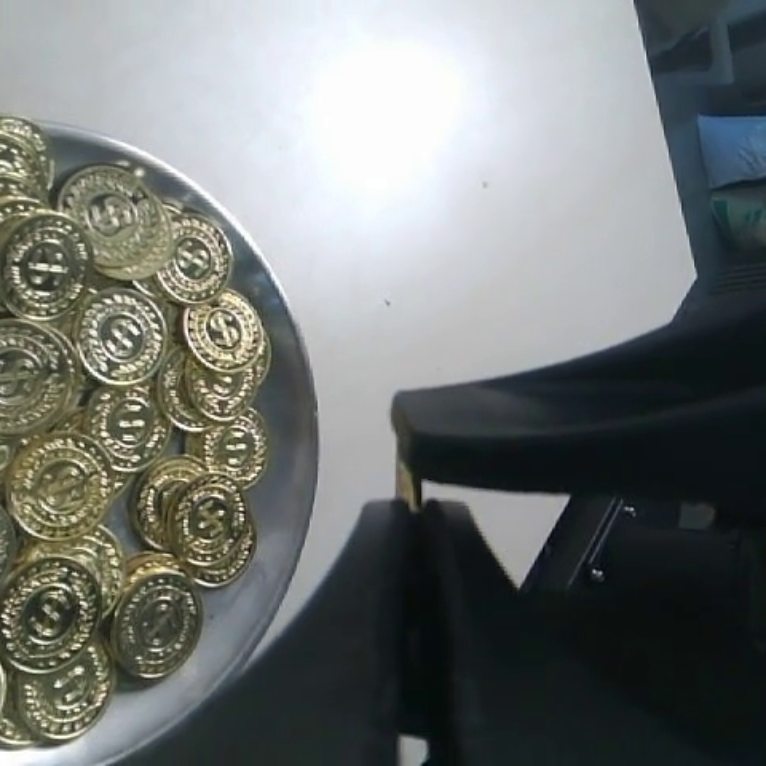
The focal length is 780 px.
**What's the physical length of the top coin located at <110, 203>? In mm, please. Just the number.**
40

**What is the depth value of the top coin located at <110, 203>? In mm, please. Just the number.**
265

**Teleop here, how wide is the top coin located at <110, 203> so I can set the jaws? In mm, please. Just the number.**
27

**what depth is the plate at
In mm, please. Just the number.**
263

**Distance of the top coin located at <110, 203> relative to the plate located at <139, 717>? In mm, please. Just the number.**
171

